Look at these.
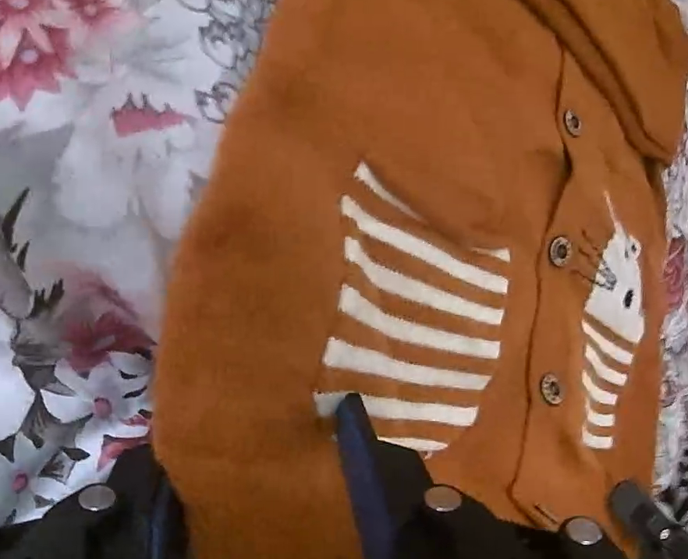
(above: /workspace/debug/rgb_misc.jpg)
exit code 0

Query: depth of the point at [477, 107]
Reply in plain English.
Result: It's roughly 18.4 cm from the lens.
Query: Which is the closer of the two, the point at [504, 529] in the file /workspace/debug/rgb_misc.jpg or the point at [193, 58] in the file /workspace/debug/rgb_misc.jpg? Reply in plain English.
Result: The point at [504, 529] in the file /workspace/debug/rgb_misc.jpg, I think.
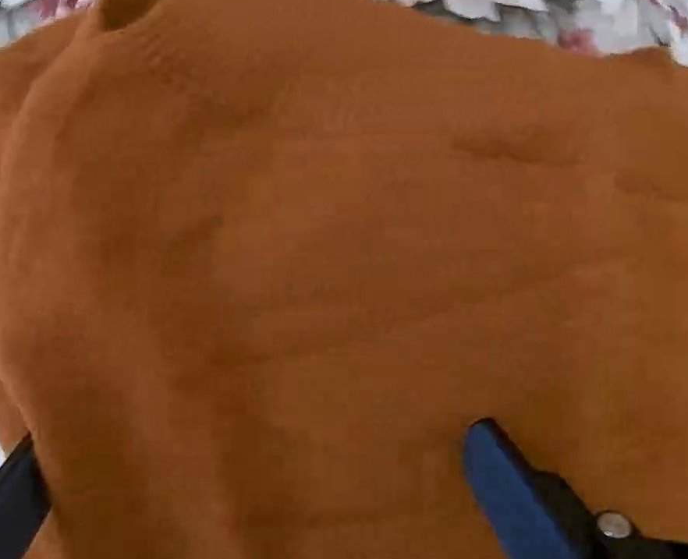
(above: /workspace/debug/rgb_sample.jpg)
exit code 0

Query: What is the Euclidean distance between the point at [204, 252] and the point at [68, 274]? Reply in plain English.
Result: Somewhere around 3.5 cm.
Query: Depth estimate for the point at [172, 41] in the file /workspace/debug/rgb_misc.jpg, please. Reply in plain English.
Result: The point at [172, 41] in the file /workspace/debug/rgb_misc.jpg sits about 11.1 cm away.
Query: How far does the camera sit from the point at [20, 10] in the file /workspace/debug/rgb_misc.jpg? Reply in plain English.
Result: Estimated at 8.1 cm.
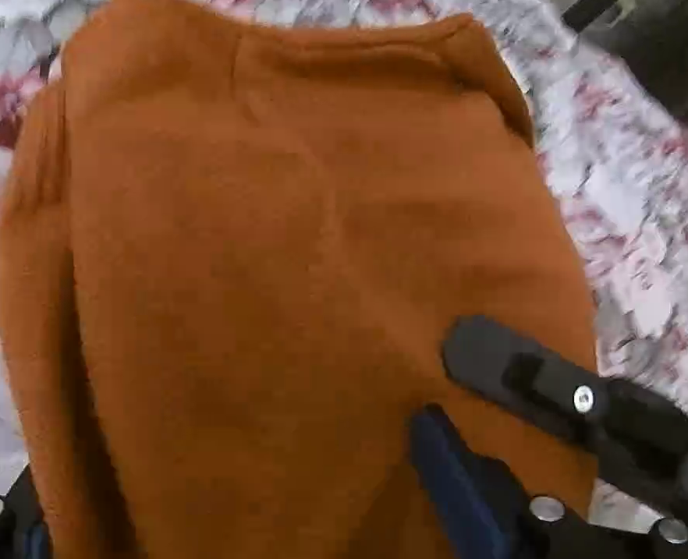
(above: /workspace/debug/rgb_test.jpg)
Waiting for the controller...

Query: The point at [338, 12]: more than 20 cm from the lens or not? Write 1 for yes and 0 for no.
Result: 1
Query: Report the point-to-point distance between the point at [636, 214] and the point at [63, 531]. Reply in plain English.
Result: They're about 43.1 cm apart.
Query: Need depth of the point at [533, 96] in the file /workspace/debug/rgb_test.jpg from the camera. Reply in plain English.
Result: Its depth is about 31.4 cm.
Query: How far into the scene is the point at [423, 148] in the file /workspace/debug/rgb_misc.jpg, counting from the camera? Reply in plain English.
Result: It's roughly 15.8 cm from the lens.
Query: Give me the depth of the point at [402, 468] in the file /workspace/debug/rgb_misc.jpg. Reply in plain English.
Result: It's 8.8 cm away.
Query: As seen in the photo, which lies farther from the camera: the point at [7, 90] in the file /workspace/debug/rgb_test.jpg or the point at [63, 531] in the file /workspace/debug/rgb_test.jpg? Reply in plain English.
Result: The more distant is the point at [7, 90] in the file /workspace/debug/rgb_test.jpg.
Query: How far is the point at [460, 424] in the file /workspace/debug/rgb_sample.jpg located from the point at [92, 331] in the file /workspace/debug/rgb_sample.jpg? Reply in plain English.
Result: I'd say 9.4 cm.
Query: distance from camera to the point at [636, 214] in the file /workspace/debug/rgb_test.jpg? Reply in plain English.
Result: 35.6 cm from the camera.
